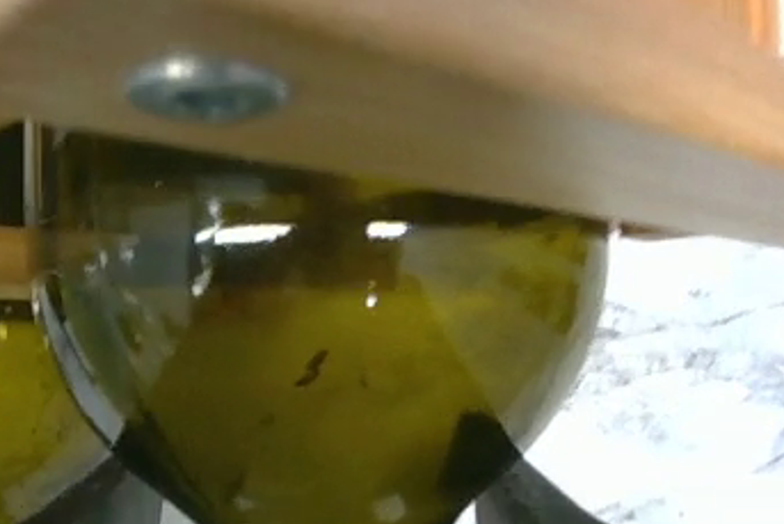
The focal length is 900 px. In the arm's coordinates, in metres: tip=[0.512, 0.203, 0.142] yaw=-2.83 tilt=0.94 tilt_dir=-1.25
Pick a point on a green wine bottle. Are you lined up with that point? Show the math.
Green wine bottle: at (316, 390)
Going straight down, the gripper lands at: (321, 467)
Error right in the picture ≈ 0.002 m
Error up in the picture ≈ 0.011 m
Picture right, in the arm's axes = (cos(yaw), sin(yaw)) = (cos(-2.83), sin(-2.83)) = (-0.952, -0.307)
Picture up, in the arm's axes = (-sin(yaw), cos(yaw)) = (0.307, -0.952)
Move = error right * picture right + error up * picture up = 0.002 * (-0.952, -0.307) + 0.011 * (0.307, -0.952) = (0.001, -0.011) m
New position = tip + move = (0.512, 0.203) + (0.001, -0.011) = (0.513, 0.192) m
Distance to move = sqrt(0.001^2 + (-0.011)^2) = 0.011 m
Lined up (within 0.02 m)? 0.011 < 0.02, so yes
